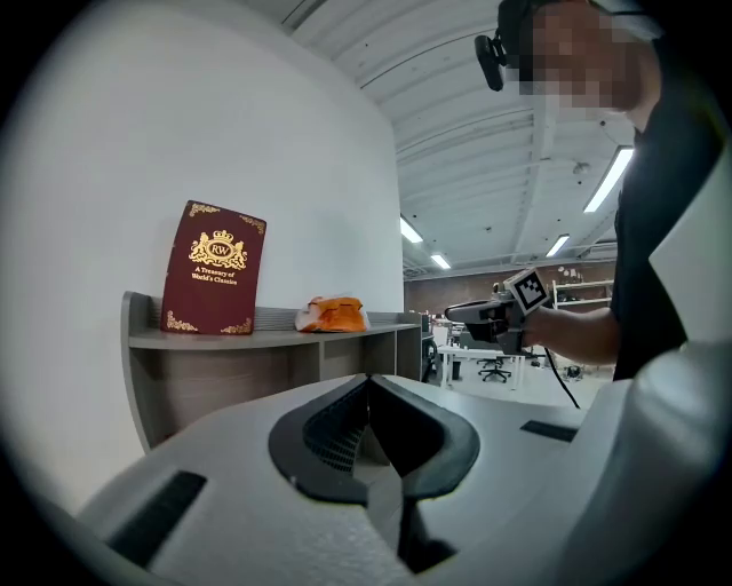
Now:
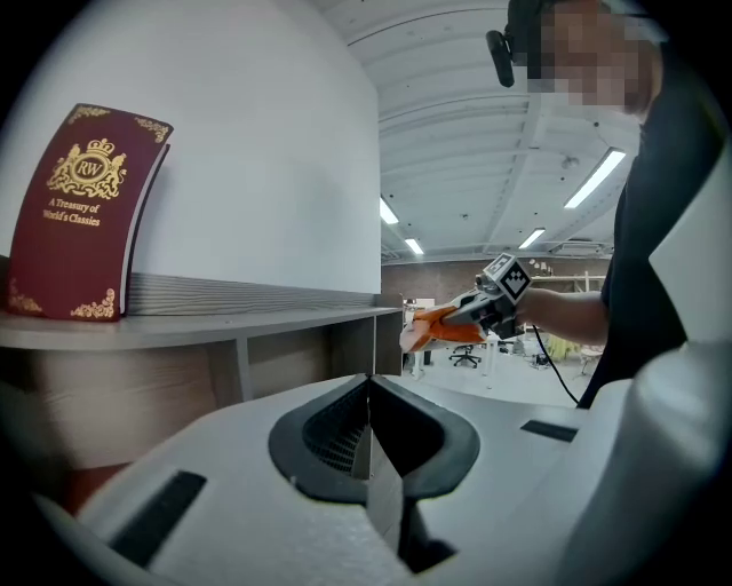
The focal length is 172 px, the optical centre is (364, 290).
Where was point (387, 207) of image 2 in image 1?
[410, 228]
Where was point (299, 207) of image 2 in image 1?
[339, 255]
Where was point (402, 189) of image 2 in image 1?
[424, 209]
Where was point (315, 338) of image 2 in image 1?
[350, 347]
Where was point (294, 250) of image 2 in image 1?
[338, 286]
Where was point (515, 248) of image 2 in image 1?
[542, 257]
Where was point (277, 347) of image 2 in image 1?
[327, 351]
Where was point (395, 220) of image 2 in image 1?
[419, 239]
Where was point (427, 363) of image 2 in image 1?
[455, 378]
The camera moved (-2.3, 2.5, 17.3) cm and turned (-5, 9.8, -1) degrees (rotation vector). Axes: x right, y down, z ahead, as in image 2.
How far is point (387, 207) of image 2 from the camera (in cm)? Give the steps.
In image 1: (410, 228)
Lens distortion: small
With the camera's turn undone = (410, 228) rotated by (5, -9.8, 1) degrees = (382, 213)
Parallax in y = 213 - 207 = 6 px, too small to triangulate
Depth: about 208.9 cm
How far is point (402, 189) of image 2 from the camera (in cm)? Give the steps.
In image 1: (424, 209)
Lens distortion: too large to triangulate
Depth: about 232.8 cm
